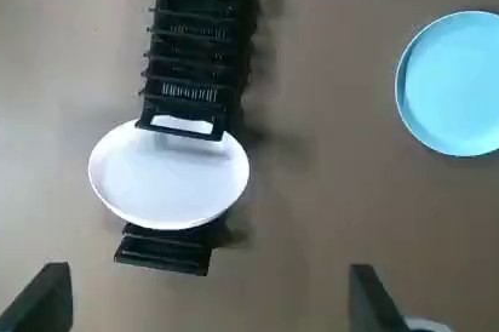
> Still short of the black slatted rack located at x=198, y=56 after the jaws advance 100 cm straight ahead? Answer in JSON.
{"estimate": false}
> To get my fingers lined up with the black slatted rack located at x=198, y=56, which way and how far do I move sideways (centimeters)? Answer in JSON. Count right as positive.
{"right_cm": -4}
